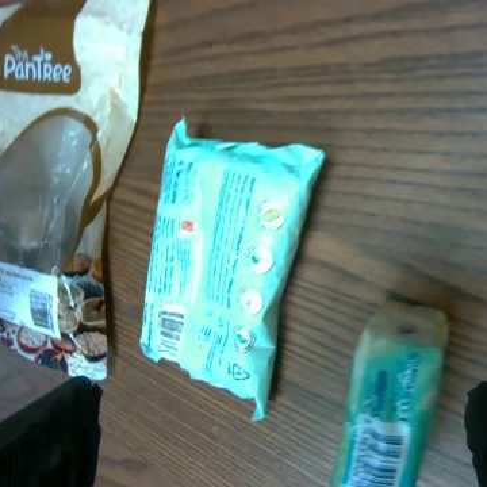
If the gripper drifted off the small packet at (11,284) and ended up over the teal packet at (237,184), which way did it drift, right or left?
right
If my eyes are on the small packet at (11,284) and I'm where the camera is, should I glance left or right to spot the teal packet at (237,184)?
right
